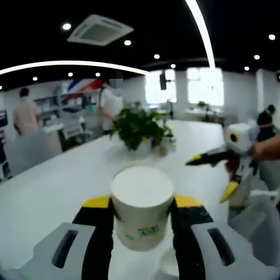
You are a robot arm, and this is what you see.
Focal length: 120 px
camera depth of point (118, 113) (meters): 1.6
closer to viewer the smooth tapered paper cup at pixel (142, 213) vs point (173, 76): smooth tapered paper cup at pixel (142, 213)
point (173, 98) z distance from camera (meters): 5.4
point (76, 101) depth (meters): 4.7
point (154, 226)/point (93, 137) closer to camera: point (154, 226)
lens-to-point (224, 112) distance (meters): 4.3
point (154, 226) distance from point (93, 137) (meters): 2.0
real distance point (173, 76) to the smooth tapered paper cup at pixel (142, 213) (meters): 6.0
